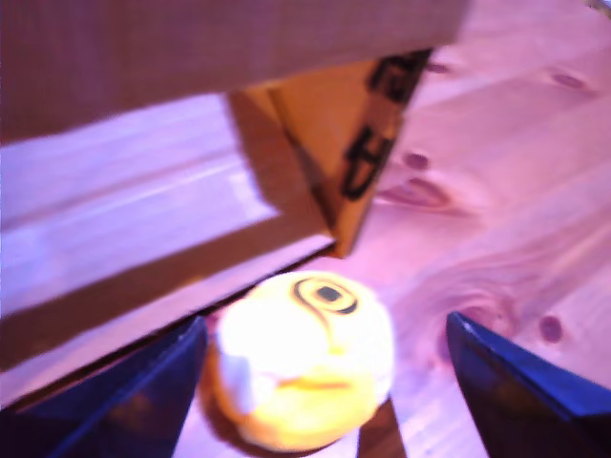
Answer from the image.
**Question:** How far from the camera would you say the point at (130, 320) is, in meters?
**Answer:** 0.146 m

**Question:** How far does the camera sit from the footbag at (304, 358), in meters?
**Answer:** 0.119 m

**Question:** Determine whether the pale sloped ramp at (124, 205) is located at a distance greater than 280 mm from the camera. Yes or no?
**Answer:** no

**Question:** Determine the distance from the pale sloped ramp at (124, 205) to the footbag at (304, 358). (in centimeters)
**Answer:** 8.5 cm

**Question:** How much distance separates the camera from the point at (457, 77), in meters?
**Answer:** 0.302 m

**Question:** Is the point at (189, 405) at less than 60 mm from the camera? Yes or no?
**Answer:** no

